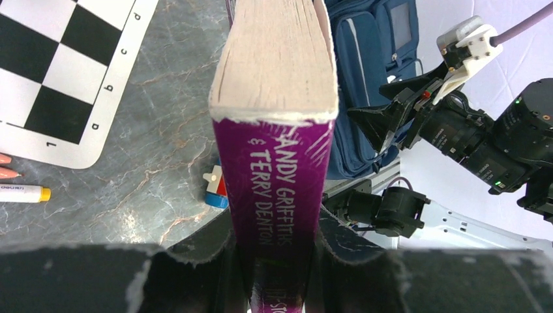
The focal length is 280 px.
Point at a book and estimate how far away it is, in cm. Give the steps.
Location: (273, 94)
Opposite edges: (220, 156), (328, 156)
Span in pixels = 328 − 220 = 108 px
Physical span ≈ 2.3 cm
Distance = focal length × physical span / span in pixels = 280 × 2.3 / 108 = 6.0 cm
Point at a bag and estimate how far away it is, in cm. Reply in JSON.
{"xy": [373, 24], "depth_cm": 46.4}
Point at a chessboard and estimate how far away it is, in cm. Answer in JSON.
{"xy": [72, 39], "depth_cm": 23.1}
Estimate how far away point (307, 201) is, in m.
0.070
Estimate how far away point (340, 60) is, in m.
0.411
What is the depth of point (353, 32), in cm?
41.9
